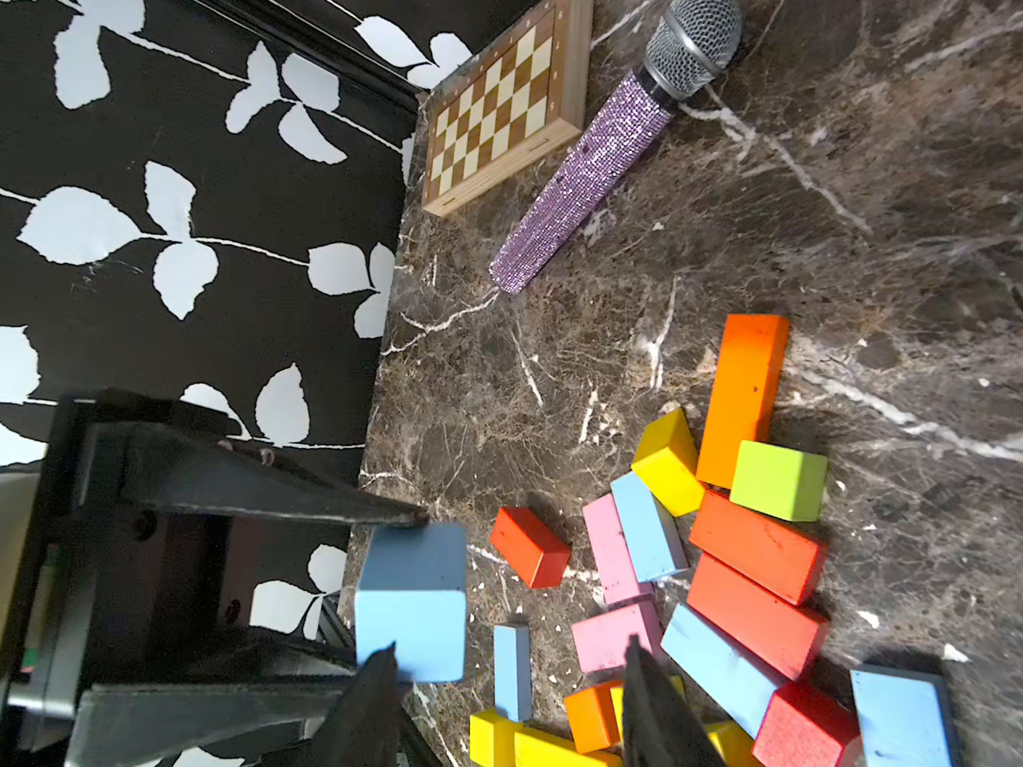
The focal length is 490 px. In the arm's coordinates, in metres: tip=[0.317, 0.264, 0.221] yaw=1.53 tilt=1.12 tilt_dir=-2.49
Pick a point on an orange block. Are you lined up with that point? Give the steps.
Orange block: pixel (758, 334)
Where the gripper would land, going straight down: (881, 605)
Error right in the image ≈ -0.026 m
Error up in the image ≈ 0.123 m
Image right, in the arm's axes = (cos(yaw), sin(yaw)) = (cos(1.53), sin(1.53)) = (0.041, 0.999)
Image up, in the arm's axes = (-sin(yaw), cos(yaw)) = (-0.999, 0.041)
Move = error right × image right + error up × image up = -0.026 × (0.041, 0.999) + 0.123 × (-0.999, 0.041) = (-0.124, -0.021) m
Target = tip + move = (0.317, 0.264) + (-0.124, -0.021) = (0.193, 0.243) m
Length of the move = √((-0.124)² + (-0.021)²) = 0.126 m
Lined up (within 0.02 m)? 0.126 ≥ 0.02, so no
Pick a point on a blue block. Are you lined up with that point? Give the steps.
Blue block: pixel (409, 594)
Where the gripper would land, going straight down: (881, 605)
Error right in the image ≈ -0.036 m
Error up in the image ≈ 0.010 m
Image right, in the arm's axes = (cos(yaw), sin(yaw)) = (cos(1.53), sin(1.53)) = (0.041, 0.999)
Image up, in the arm's axes = (-sin(yaw), cos(yaw)) = (-0.999, 0.041)
Move = error right × image right + error up × image up = -0.036 × (0.041, 0.999) + 0.010 × (-0.999, 0.041) = (-0.011, -0.036) m
Target = tip + move = (0.317, 0.264) + (-0.011, -0.036) = (0.306, 0.228) m
Length of the move = √((-0.011)² + (-0.036)²) = 0.038 m
Lined up (within 0.02 m)? 0.038 ≥ 0.02, so no
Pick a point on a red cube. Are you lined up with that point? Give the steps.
Red cube: pixel (806, 748)
Where the gripper would land, going straight down: (881, 605)
Error right in the image ≈ -0.028 m
Error up in the image ≈ -0.053 m
Image right, in the arm's axes = (cos(yaw), sin(yaw)) = (cos(1.53), sin(1.53)) = (0.041, 0.999)
Image up, in the arm's axes = (-sin(yaw), cos(yaw)) = (-0.999, 0.041)
Move = error right × image right + error up × image up = -0.028 × (0.041, 0.999) + (-0.053) × (-0.999, 0.041) = (0.052, -0.030) m
Target = tip + move = (0.317, 0.264) + (0.052, -0.030) = (0.369, 0.234) m
Length of the move = √(0.052² + (-0.030)²) = 0.060 m
Lined up (within 0.02 m)? 0.060 ≥ 0.02, so no
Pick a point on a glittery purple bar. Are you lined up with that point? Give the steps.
Glittery purple bar: pixel (627, 126)
Where the gripper would land, going straight down: (881, 605)
Error right in the image ≈ -0.078 m
Error up in the image ≈ 0.274 m
Image right, in the arm's axes = (cos(yaw), sin(yaw)) = (cos(1.53), sin(1.53)) = (0.041, 0.999)
Image up, in the arm's axes = (-sin(yaw), cos(yaw)) = (-0.999, 0.041)
Move = error right × image right + error up × image up = -0.078 × (0.041, 0.999) + 0.274 × (-0.999, 0.041) = (-0.277, -0.067) m
Target = tip + move = (0.317, 0.264) + (-0.277, -0.067) = (0.040, 0.197) m
Length of the move = √((-0.277)² + (-0.067)²) = 0.285 m
Lined up (within 0.02 m)? 0.285 ≥ 0.02, so no
